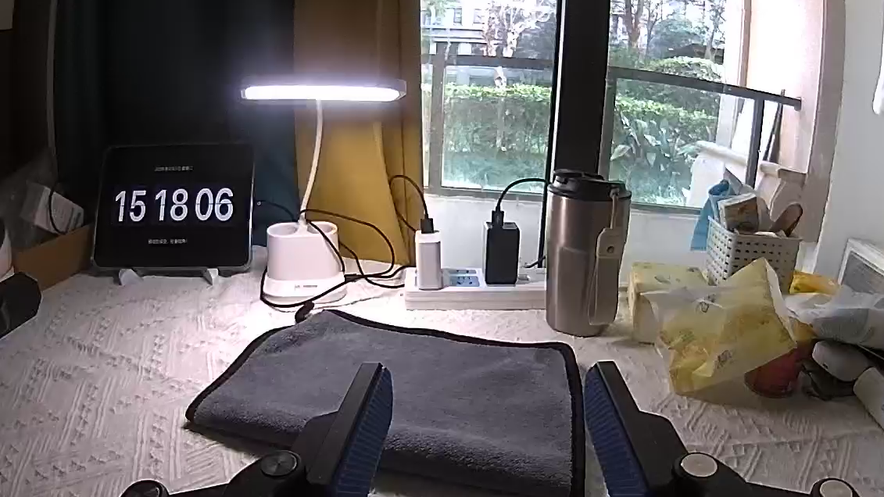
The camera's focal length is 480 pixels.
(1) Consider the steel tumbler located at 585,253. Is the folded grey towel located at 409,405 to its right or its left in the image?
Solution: Left.
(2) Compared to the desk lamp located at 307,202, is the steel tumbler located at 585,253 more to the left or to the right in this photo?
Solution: Right.
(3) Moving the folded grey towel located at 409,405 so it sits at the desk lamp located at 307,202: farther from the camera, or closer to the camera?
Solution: Farther.
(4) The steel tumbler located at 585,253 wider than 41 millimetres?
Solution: Yes.
